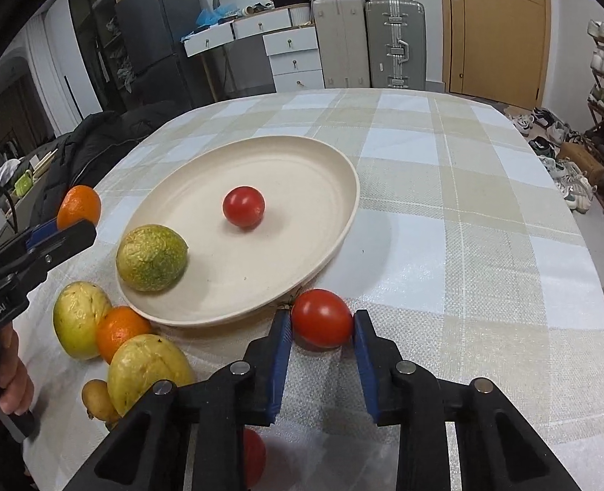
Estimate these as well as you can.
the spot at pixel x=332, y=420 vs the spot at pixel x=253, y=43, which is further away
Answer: spot at pixel x=253, y=43
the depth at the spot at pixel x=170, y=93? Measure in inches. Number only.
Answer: 66
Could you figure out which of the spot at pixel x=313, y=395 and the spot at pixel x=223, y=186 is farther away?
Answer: spot at pixel x=223, y=186
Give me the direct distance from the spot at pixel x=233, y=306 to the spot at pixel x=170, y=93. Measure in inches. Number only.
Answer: 89
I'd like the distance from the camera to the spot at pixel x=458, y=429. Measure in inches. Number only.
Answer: 2
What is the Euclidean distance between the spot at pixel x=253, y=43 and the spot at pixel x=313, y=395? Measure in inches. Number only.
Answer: 92
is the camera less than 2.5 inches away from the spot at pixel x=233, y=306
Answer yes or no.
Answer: No.
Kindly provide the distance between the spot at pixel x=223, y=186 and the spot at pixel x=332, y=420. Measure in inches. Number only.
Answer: 8
